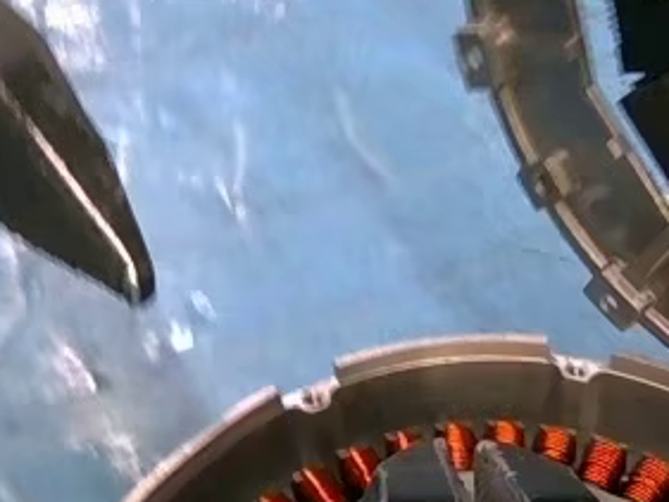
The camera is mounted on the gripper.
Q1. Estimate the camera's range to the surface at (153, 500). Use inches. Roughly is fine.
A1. Roughly 4 in from the viewpoint.

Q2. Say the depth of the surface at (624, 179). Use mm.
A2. Approximately 111 mm.

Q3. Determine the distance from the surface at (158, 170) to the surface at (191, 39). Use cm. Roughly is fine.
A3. Somewhere around 6 cm.

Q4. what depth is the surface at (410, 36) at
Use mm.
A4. About 256 mm.

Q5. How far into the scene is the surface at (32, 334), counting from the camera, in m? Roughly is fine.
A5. 0.18 m or so.

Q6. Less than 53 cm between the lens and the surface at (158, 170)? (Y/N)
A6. Y

